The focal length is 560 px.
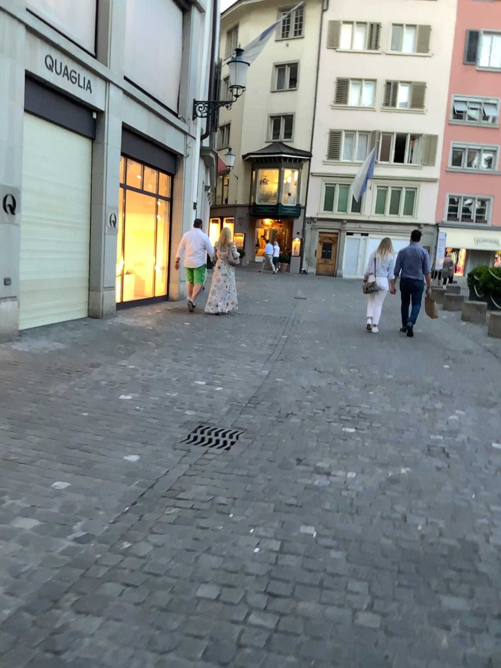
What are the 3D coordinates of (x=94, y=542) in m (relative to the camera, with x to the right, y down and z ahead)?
(-0.68, 0.95, 2.44)

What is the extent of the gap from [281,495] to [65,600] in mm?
1289

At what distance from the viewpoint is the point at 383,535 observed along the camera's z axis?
103 inches

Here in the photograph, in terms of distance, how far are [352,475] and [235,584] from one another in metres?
1.35

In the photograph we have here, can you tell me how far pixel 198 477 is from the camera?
10.5ft

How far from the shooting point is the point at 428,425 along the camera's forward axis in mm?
4441

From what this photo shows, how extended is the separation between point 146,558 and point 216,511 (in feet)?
1.74

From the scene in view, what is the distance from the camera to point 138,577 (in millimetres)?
2205

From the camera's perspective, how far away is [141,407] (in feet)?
14.7

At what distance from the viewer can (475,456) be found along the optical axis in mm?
3793

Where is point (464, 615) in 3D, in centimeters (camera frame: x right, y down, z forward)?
(79, 107, 205)

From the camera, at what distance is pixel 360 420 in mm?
4465

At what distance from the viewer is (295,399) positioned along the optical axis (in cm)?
498

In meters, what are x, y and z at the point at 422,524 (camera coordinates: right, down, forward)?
(0.85, 0.97, 2.74)

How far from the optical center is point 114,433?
12.6 ft

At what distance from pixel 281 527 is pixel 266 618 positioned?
2.25 ft

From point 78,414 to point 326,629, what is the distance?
272 cm
